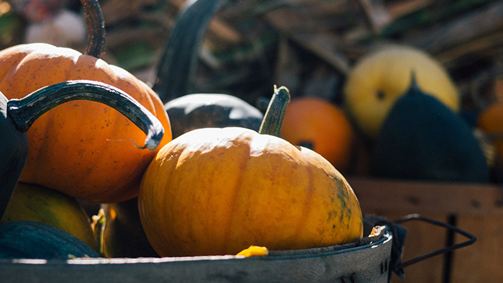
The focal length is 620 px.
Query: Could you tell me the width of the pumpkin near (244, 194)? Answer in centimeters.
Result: Around 17.2 cm, I'd say.
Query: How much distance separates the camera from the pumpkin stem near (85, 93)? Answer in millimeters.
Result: 462 mm.
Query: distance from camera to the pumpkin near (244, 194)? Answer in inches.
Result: Looks like 19.1 in.
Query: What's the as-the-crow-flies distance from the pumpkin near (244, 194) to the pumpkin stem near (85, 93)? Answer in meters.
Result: approx 0.144 m
